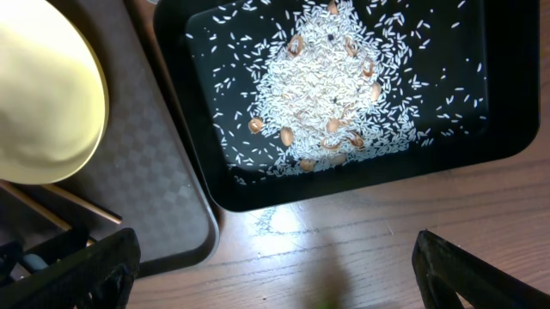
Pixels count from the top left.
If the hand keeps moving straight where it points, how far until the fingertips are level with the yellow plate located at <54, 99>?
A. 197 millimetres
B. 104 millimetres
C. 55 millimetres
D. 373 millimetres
A.
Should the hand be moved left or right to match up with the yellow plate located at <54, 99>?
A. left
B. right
A.
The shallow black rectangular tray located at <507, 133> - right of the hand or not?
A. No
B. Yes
B.
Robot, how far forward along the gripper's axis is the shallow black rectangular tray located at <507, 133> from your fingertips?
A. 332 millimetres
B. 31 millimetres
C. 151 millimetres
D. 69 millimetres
C.
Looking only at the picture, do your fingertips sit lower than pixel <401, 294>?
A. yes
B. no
B.
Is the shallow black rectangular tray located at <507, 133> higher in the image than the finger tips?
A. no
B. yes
B.
